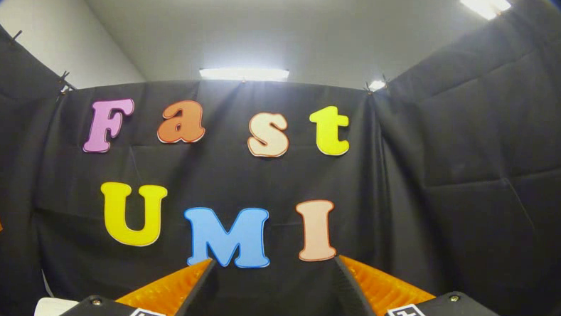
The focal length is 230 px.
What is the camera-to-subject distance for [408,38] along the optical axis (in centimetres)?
213.7

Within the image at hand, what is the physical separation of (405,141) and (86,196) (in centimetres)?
148.5

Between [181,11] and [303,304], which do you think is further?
[181,11]

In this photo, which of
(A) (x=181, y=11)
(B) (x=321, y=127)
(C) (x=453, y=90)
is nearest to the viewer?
(C) (x=453, y=90)

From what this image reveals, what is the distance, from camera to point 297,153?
1.048 metres

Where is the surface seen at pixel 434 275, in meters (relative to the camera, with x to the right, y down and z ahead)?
(0.582, 0.486, 0.596)

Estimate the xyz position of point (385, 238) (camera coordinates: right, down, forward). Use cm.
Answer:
(46.1, 39.2, 87.3)

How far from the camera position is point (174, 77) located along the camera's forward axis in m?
3.087

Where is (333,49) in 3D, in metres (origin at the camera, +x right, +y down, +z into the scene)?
(0.687, -1.567, 2.564)

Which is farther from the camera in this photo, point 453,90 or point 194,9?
point 194,9

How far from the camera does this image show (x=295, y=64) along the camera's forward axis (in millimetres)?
2920

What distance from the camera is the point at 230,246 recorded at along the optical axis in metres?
0.868

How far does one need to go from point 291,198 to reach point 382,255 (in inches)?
19.91

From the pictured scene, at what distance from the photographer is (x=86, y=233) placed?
0.714 m

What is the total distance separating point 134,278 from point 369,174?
4.041 ft

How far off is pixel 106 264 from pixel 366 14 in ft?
10.218

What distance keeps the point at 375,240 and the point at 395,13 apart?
252.3 centimetres

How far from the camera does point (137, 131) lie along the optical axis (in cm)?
91.6

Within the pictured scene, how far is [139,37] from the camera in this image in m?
2.006

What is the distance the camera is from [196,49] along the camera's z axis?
8.132 ft

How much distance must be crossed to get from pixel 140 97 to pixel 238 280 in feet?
3.573

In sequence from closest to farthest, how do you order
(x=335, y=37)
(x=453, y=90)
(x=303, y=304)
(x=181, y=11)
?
1. (x=453, y=90)
2. (x=303, y=304)
3. (x=181, y=11)
4. (x=335, y=37)
